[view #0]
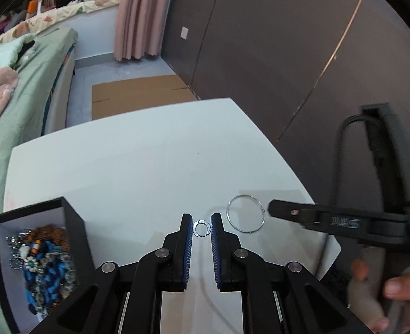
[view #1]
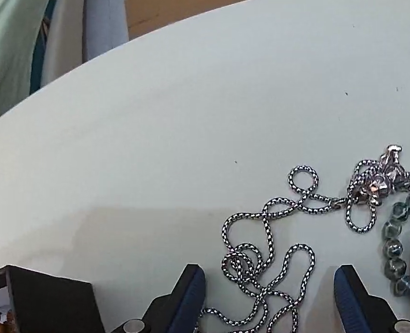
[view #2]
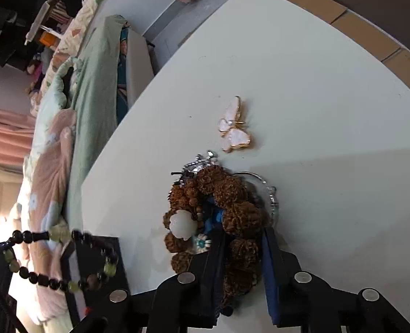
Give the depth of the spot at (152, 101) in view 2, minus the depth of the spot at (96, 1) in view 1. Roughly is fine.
-0.86 m
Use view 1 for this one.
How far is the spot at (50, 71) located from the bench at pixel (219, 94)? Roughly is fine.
0.51 m
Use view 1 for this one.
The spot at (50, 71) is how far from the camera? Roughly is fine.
0.52 m
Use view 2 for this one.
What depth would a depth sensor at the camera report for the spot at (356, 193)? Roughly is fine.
0.09 m
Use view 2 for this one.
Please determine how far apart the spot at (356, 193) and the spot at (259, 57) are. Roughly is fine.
0.12 m
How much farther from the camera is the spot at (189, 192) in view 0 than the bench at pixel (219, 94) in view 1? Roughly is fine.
0.05 m
